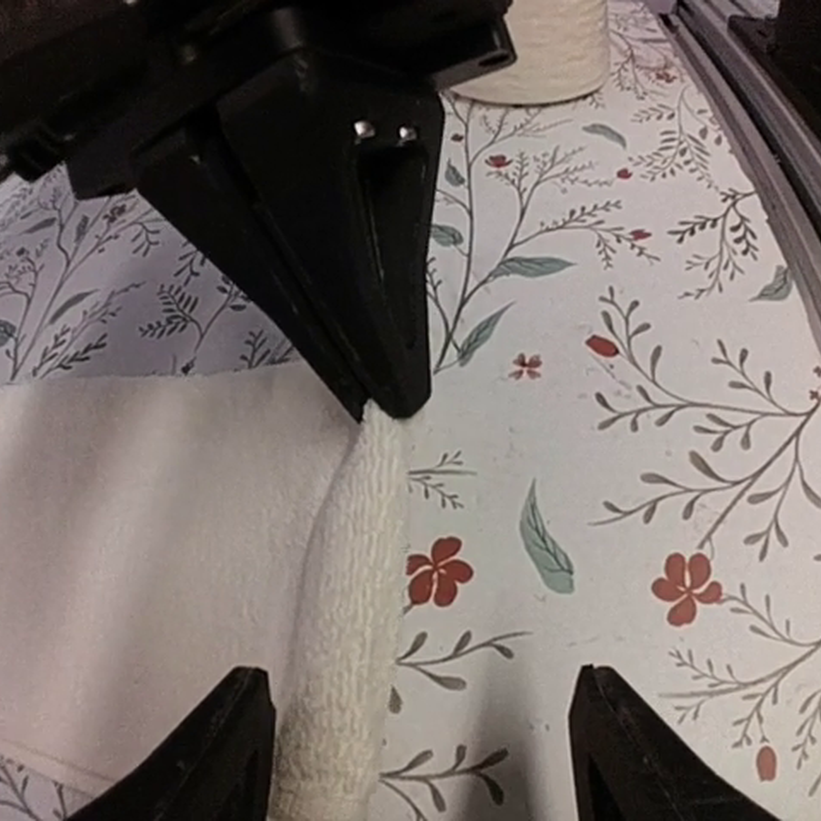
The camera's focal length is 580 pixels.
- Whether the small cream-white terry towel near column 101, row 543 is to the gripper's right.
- No
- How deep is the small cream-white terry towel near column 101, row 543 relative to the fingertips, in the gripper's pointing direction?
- Close to 5.9 cm.
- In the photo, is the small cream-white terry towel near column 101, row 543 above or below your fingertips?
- In the photo, the small cream-white terry towel near column 101, row 543 is above the fingertips.
